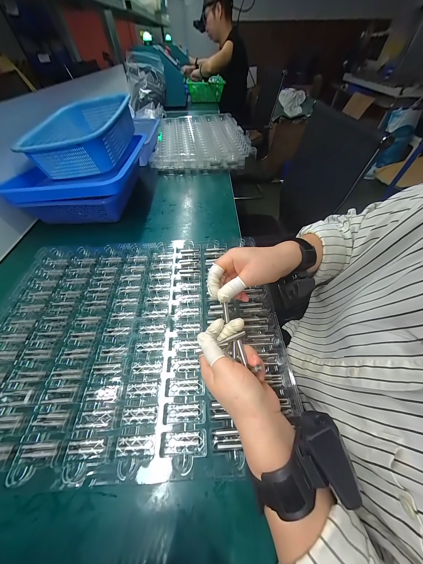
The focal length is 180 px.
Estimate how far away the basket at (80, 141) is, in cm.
51.9
